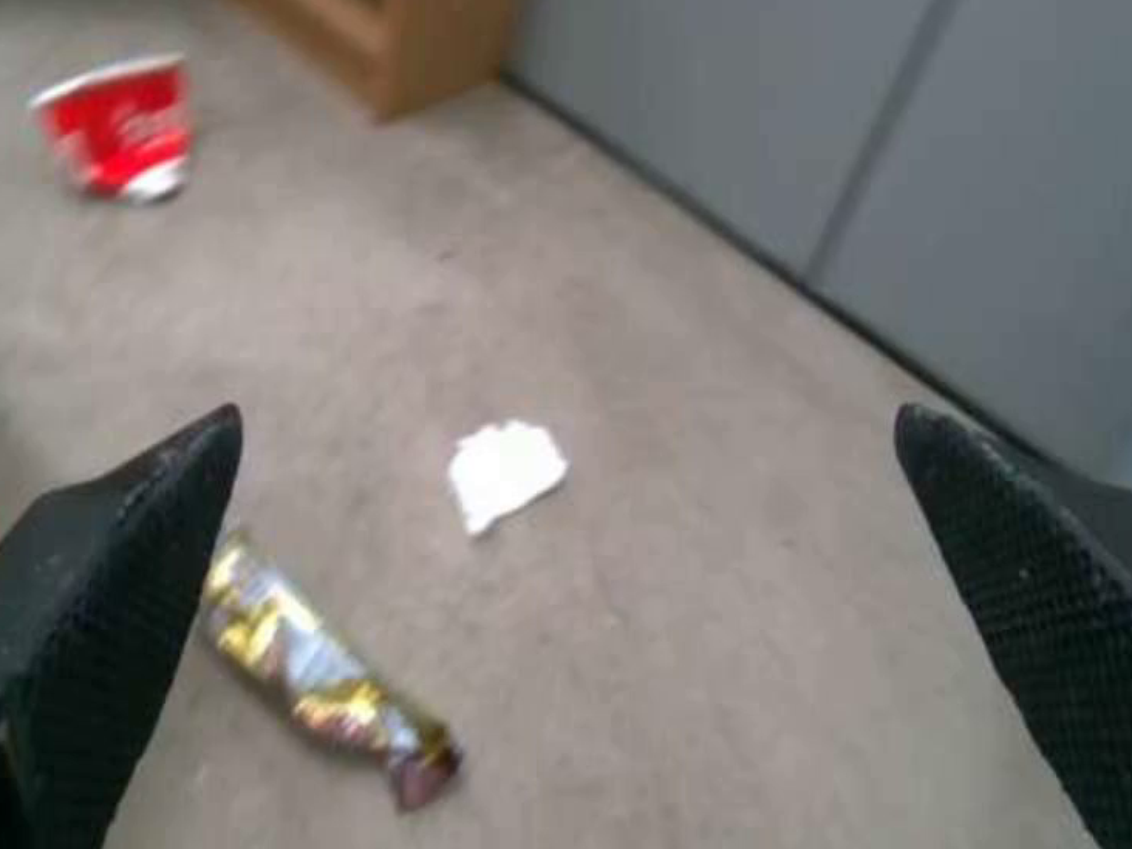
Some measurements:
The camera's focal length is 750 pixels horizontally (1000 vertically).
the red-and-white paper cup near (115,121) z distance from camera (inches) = 28.3
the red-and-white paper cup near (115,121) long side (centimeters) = 13.6
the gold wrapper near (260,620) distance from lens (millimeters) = 457
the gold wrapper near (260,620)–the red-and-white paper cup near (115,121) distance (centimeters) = 45.9
